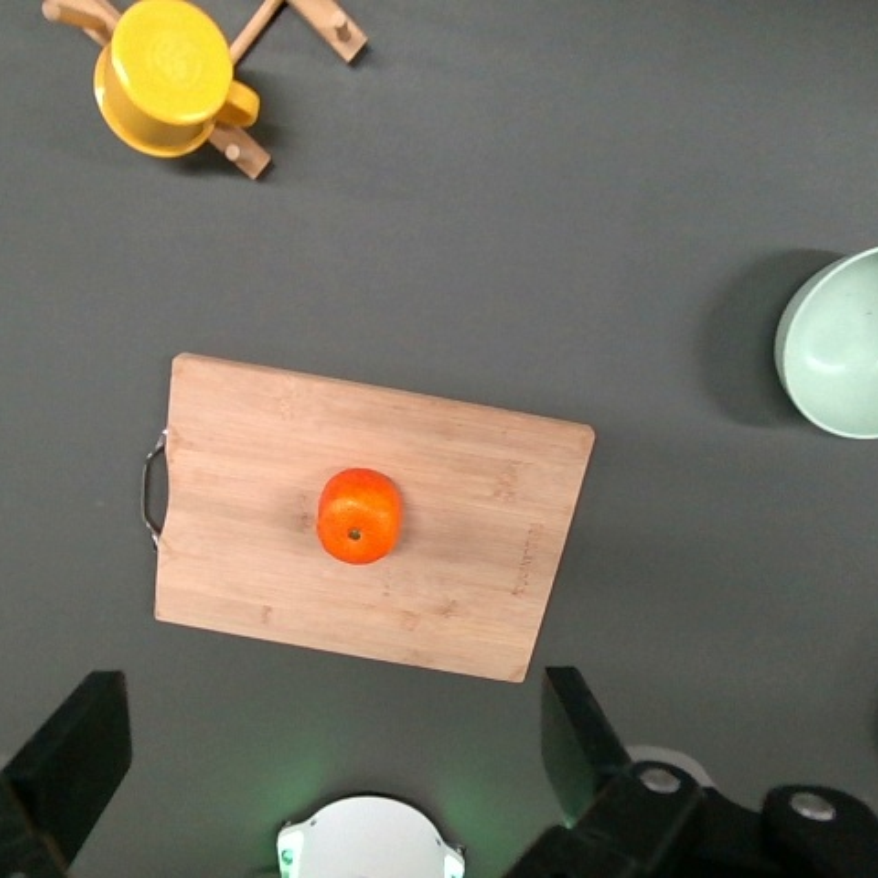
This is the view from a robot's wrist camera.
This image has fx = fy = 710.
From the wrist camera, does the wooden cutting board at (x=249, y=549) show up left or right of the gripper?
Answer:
Left, that's it.
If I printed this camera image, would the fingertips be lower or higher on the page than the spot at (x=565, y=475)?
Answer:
In the camera image, the fingertips appear lower than the spot at (x=565, y=475).
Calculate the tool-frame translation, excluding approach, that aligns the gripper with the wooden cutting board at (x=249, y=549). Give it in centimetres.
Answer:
Go 10.1 cm left and 6.1 cm down.
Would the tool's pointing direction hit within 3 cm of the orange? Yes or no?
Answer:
yes
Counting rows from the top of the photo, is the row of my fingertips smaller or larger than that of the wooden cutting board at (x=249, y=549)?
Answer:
The row number is larger for the fingertips.
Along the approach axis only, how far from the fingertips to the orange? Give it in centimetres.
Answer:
Looks like 34.6 cm.
